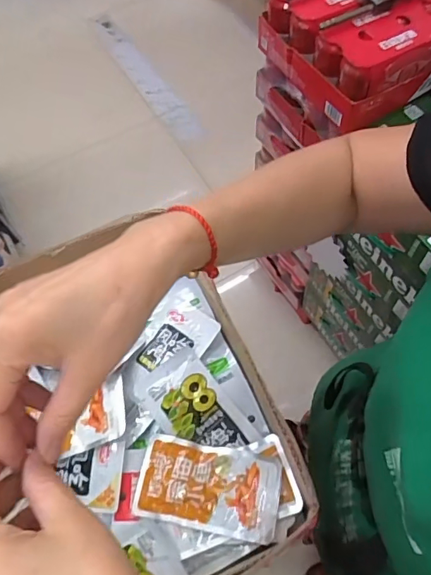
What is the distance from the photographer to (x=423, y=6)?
725 millimetres

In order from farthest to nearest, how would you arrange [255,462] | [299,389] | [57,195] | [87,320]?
[57,195], [299,389], [255,462], [87,320]

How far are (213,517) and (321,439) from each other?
342 millimetres

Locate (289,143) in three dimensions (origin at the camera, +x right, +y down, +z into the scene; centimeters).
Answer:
(15.1, -29.6, 93.8)

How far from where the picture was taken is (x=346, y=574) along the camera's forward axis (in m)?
0.427

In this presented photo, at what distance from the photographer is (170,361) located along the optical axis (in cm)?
48.8

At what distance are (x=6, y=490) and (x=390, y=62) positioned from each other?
2.284 feet

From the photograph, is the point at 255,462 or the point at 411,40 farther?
the point at 411,40

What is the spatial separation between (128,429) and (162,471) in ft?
0.174

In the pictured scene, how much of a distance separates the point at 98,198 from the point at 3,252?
67.4cm

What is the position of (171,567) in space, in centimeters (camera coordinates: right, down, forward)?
(-3.6, 23.6, 42.1)

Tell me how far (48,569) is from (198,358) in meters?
0.291

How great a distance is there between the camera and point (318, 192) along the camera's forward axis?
34.0 centimetres

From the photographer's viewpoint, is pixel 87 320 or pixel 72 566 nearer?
pixel 72 566

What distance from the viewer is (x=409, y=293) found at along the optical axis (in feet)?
2.485

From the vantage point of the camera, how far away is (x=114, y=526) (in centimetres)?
43.7

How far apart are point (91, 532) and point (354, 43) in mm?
714

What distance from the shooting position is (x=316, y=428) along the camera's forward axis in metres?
0.754

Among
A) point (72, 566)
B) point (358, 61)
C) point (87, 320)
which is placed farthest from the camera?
point (358, 61)

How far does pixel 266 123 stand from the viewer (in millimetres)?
987

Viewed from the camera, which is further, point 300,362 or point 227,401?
point 300,362

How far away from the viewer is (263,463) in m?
0.436

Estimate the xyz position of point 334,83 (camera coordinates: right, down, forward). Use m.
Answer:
(0.193, -0.330, 0.728)
